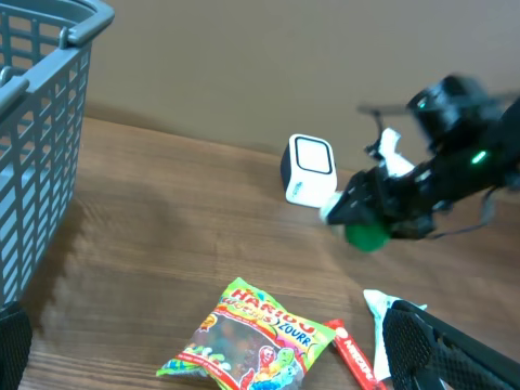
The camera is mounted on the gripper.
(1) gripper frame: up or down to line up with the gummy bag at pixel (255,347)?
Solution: down
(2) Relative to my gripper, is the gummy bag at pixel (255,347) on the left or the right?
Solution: right
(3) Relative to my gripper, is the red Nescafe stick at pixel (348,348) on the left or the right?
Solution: right
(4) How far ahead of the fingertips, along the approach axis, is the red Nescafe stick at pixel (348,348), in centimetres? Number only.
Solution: 22.9
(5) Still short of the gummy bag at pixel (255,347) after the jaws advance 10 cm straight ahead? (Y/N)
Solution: Y.
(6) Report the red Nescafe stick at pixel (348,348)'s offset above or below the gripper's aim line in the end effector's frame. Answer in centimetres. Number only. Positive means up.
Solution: -28.1
